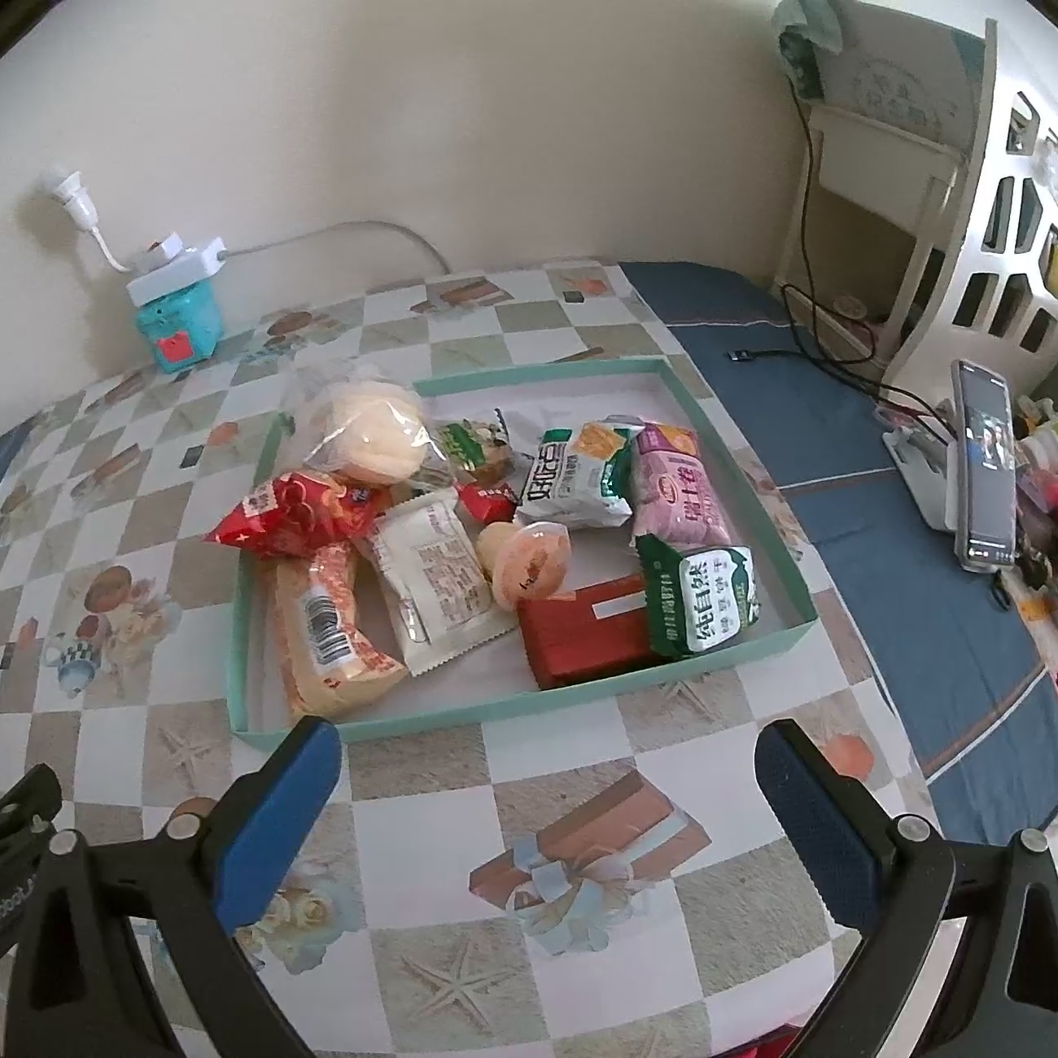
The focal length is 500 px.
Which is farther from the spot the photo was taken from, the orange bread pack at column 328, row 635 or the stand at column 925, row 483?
stand
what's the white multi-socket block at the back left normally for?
Powering several plug-in devices
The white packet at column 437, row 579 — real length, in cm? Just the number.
8.3
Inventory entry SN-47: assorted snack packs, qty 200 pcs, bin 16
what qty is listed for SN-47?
200 pcs
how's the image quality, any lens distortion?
Wide-angle distortion is visible and fine detail is a bit soft, but the main objects are clear.
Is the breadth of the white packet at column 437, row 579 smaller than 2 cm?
No.
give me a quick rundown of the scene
A shallow box of packaged snacks sits on a checked, patterned tablecloth against a plain wall. Two dark gripper fingers with blue pads reach in from the bottom. A power strip is at the back left, and a phone and some cables are on the right.
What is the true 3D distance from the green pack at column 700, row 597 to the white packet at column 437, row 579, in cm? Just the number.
12.1
